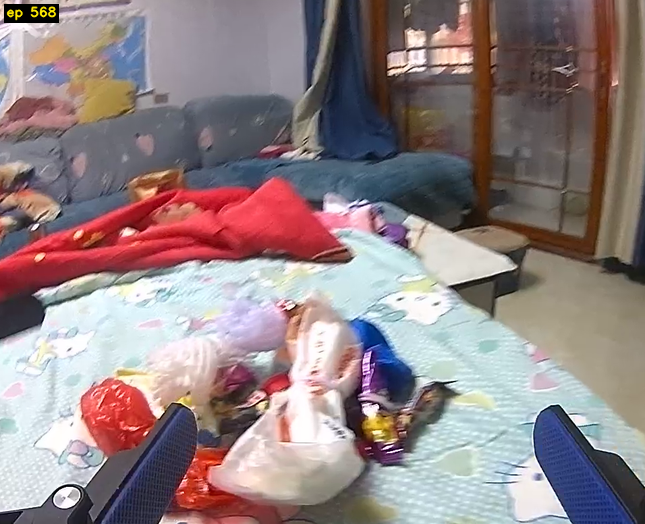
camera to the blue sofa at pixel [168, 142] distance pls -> Seen from the camera, the blue sofa at pixel [168, 142] lies at a depth of 2.58 m.
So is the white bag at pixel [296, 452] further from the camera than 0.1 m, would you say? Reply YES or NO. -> YES.
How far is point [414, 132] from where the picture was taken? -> The depth of point [414, 132] is 2.79 m.
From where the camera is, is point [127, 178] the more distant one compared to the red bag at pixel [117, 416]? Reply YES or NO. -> YES.
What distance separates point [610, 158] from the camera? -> The distance from the camera to point [610, 158] is 1.60 m.
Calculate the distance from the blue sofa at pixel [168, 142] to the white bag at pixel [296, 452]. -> The straight-line distance between the blue sofa at pixel [168, 142] and the white bag at pixel [296, 452] is 2.76 m.
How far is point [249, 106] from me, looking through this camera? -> Point [249, 106] appears at a camera distance of 3.02 m.
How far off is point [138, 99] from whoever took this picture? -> The distance from the camera to point [138, 99] is 2.67 m.
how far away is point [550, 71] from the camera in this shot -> The depth of point [550, 71] is 1.97 m.
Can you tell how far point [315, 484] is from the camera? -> The camera depth at point [315, 484] is 0.18 m.
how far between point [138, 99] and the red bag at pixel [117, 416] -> The estimated distance from the red bag at pixel [117, 416] to point [138, 99] is 3.04 m.
